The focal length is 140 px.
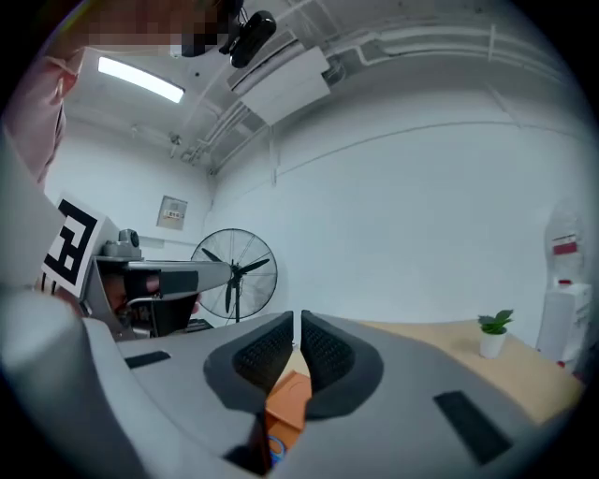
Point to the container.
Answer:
(290, 398)

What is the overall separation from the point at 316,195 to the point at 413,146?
832 millimetres

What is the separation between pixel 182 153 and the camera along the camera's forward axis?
1.782 metres

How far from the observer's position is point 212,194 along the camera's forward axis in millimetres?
2399

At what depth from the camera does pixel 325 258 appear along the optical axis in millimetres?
1010

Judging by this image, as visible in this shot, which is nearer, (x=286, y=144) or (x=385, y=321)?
(x=385, y=321)

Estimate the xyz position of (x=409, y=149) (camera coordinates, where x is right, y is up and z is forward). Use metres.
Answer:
(0.784, 0.653, 0.750)

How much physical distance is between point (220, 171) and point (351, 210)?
2.627 metres

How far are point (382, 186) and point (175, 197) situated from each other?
2.813m

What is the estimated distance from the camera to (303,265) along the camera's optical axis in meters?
1.101

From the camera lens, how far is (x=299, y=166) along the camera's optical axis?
130.4 cm

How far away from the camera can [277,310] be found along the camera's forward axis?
117.1 cm

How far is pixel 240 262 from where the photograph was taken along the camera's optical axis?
1.084 metres

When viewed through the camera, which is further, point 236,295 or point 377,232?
point 236,295

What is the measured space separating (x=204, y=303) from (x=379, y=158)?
5.736ft

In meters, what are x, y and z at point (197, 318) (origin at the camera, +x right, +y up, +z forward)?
(-1.794, -1.381, 2.011)

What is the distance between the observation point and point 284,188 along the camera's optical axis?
1.355 metres

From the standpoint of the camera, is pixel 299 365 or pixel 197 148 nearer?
pixel 299 365
